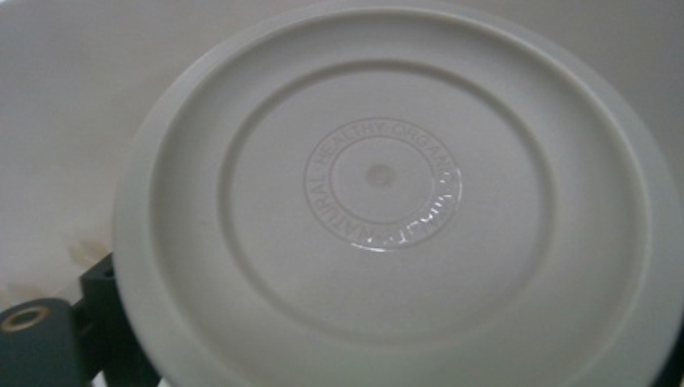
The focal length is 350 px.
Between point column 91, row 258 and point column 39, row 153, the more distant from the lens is point column 91, row 258.
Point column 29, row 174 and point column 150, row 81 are 4.4 centimeters apart.
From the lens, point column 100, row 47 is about 9.3 centimeters away.
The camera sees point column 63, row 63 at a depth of 9.0 centimeters.
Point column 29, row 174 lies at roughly 10.1 centimeters from the camera.
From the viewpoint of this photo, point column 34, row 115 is 9.3 centimeters away.
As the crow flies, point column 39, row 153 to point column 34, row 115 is 1.2 centimeters.
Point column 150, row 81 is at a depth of 10.6 centimeters.
